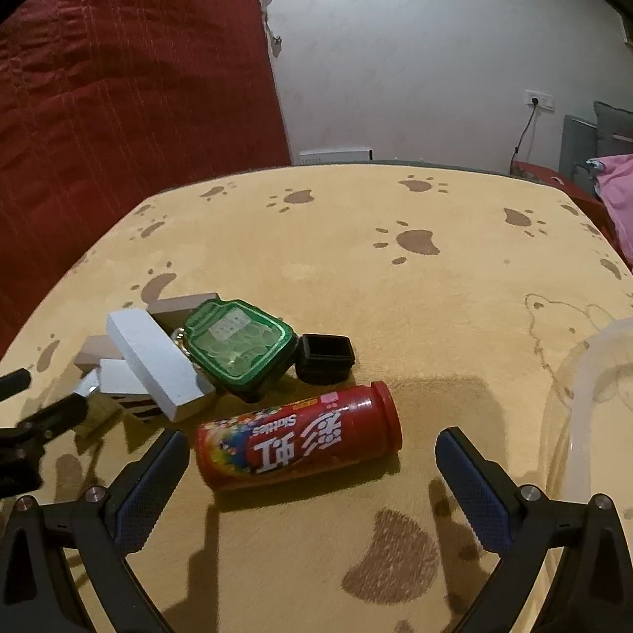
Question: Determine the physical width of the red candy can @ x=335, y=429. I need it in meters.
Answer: 0.03 m

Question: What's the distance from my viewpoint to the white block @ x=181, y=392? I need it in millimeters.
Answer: 150 mm

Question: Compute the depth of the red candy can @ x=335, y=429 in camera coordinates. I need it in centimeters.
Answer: 12 cm

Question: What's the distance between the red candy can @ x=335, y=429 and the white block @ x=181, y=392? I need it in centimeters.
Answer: 9 cm

